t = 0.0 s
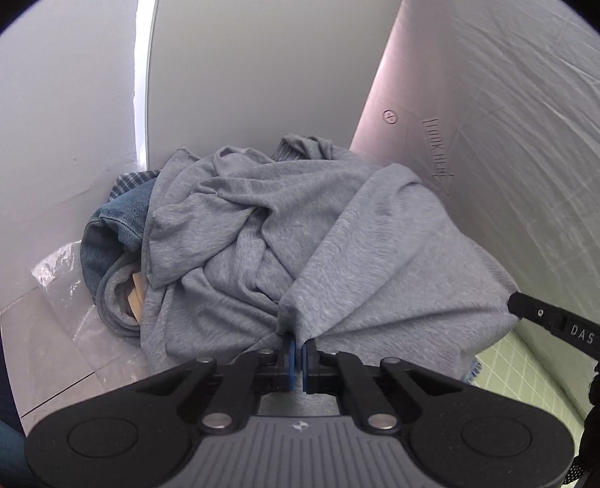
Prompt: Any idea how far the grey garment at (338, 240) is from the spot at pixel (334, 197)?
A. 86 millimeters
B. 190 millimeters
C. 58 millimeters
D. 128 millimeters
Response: C

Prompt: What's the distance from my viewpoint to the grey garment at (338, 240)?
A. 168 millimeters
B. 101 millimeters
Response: A

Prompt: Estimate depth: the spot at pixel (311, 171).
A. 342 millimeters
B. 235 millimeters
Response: B

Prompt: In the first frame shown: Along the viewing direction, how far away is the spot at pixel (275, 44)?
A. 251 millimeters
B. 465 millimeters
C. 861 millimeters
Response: A

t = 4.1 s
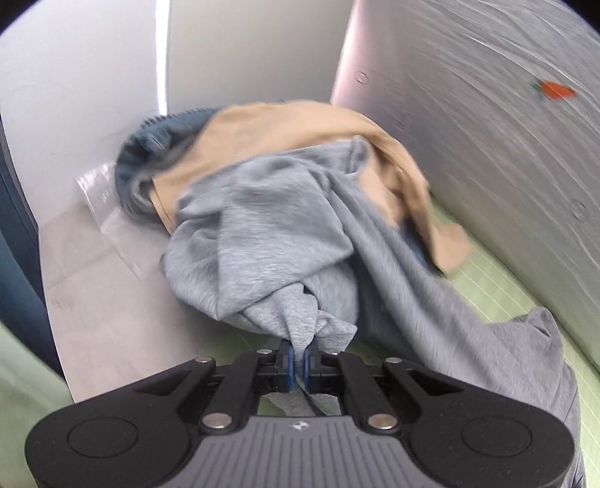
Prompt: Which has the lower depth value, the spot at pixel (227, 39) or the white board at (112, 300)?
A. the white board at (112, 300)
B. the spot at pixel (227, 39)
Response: A

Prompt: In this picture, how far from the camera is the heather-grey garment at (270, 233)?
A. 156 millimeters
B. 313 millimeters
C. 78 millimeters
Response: A

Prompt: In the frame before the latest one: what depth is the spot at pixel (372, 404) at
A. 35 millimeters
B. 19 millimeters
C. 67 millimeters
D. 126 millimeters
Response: C

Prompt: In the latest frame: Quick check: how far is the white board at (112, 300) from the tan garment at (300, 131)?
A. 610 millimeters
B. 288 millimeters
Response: B

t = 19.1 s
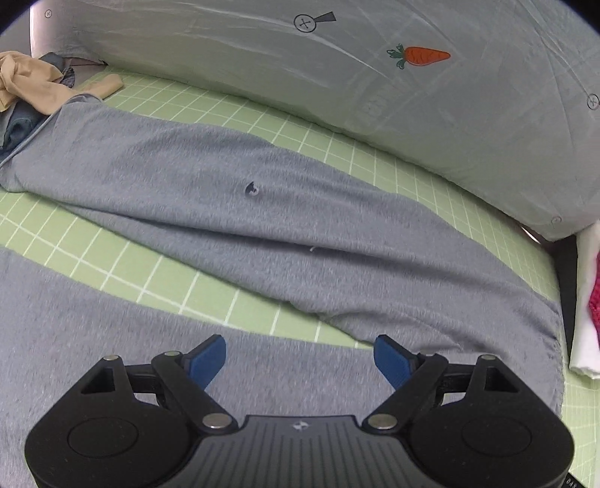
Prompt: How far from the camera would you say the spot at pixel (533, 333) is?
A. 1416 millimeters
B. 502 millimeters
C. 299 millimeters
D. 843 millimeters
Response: C

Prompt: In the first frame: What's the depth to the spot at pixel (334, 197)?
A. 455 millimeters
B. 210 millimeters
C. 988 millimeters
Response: B

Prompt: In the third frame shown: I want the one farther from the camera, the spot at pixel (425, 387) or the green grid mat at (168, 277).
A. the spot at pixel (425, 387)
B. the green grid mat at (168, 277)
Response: B

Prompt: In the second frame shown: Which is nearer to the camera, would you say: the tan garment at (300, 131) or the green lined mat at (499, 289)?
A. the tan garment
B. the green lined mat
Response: A

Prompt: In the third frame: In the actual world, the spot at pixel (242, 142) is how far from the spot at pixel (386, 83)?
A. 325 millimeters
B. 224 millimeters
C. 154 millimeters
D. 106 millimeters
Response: B

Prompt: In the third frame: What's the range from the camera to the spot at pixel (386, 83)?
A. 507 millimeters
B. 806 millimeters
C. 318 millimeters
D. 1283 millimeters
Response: C

